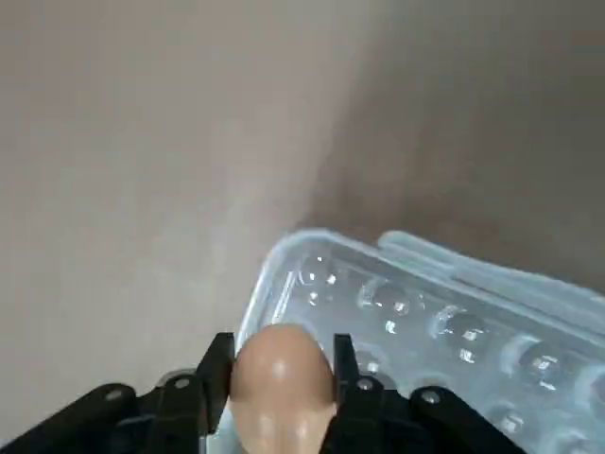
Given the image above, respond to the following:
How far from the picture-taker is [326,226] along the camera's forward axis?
0.228 meters

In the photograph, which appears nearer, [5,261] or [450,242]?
[450,242]

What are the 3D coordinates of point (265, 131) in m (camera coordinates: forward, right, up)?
(0.223, -0.024, 0.061)

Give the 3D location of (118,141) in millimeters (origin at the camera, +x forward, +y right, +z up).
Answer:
(235, -120, 59)

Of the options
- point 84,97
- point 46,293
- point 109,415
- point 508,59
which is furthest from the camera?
point 46,293

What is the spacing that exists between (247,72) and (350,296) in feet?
0.494

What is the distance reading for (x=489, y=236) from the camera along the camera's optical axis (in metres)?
0.218

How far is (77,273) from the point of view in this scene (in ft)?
0.828

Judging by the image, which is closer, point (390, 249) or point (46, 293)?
point (390, 249)

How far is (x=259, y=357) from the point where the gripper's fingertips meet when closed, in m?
0.025

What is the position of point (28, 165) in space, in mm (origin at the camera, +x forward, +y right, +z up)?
(244, -185, 45)

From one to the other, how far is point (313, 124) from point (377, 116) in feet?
0.125

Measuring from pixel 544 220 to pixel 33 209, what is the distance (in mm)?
328

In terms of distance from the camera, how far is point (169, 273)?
9.64 inches

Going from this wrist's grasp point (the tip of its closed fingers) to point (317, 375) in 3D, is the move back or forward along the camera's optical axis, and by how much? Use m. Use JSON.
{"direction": "back", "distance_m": 0.023}

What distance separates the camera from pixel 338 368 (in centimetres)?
11.9

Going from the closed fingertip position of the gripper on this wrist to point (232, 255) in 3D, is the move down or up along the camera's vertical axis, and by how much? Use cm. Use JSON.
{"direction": "up", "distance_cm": 3.5}

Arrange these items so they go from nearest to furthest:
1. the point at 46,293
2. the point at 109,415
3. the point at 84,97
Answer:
the point at 109,415
the point at 84,97
the point at 46,293

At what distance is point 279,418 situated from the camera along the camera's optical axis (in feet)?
0.417

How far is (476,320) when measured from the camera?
224 mm

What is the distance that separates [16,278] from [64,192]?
2.96 inches

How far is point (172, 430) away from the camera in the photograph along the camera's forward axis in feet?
0.261

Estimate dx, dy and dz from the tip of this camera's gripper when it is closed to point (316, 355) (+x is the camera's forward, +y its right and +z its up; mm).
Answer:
(-19, 13, 5)

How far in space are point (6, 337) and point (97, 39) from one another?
0.723 ft

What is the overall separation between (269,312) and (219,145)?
0.110m

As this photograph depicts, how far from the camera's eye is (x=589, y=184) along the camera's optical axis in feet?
0.681

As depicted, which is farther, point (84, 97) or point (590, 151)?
point (84, 97)
